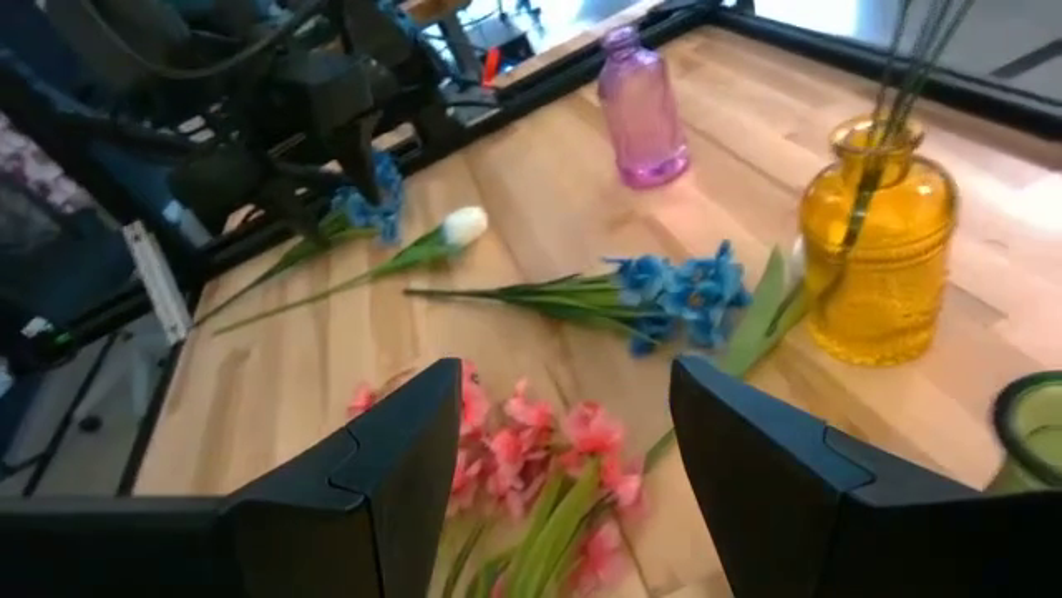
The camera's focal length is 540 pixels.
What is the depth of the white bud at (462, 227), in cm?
51.7
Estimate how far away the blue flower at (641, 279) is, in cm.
34.9
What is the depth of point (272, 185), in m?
0.368
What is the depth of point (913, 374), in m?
0.277
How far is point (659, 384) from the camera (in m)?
0.331
